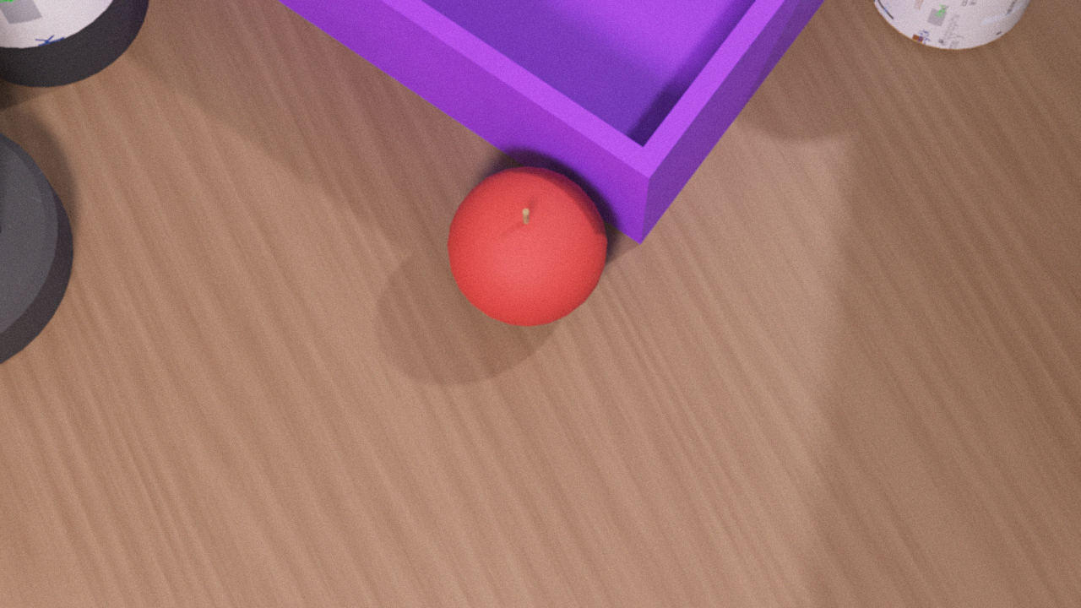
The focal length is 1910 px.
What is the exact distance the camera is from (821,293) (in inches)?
31.42

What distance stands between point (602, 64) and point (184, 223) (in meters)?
0.192

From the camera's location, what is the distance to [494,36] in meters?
0.832

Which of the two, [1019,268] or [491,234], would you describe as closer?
[491,234]

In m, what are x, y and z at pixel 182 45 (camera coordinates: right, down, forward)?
(-0.157, -0.113, 0.835)

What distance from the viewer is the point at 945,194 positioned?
81.1 centimetres

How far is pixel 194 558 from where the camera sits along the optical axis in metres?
0.765

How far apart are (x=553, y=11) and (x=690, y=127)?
12.1cm

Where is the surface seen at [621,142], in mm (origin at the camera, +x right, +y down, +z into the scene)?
(32, -63, 739)

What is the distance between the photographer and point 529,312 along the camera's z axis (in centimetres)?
75.6

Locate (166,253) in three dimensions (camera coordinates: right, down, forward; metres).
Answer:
(-0.158, -0.021, 0.805)

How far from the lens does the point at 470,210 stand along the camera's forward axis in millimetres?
756

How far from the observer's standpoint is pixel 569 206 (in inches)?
29.61

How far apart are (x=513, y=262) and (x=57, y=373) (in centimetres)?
20.0

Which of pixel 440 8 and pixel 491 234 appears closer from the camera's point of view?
pixel 491 234

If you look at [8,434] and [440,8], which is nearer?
[8,434]

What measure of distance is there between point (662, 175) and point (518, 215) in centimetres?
6.0

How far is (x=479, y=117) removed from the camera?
2.629ft

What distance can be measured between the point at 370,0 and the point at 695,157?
14.9cm

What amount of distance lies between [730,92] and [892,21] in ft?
0.328

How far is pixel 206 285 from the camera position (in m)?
0.801
